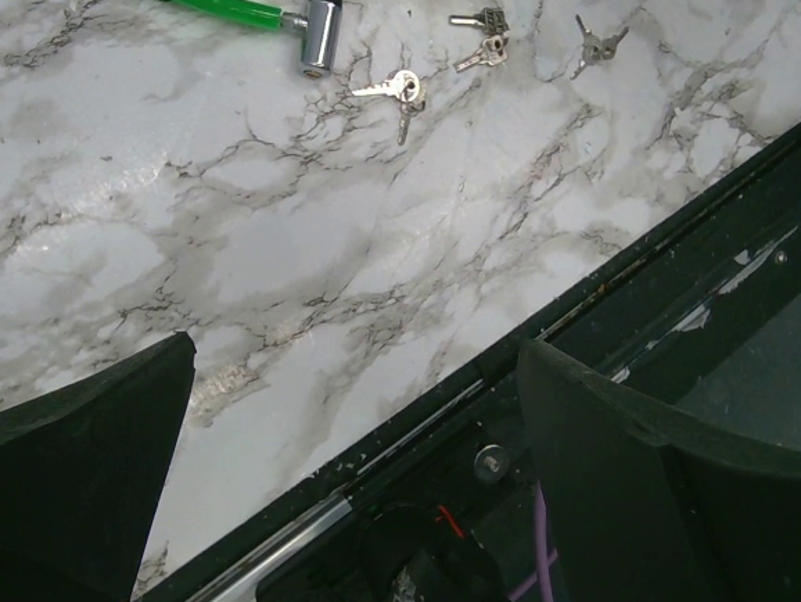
how far is the small metal key at (489, 21) off the gripper centerline, left or right? In centimeters, please. Tell me briefly. It's 8.4 cm to the right.
How far to go forward till I'm level with the small metal key at (489, 21)? In centimeters, please. Tell me briefly. 29.9 cm forward.
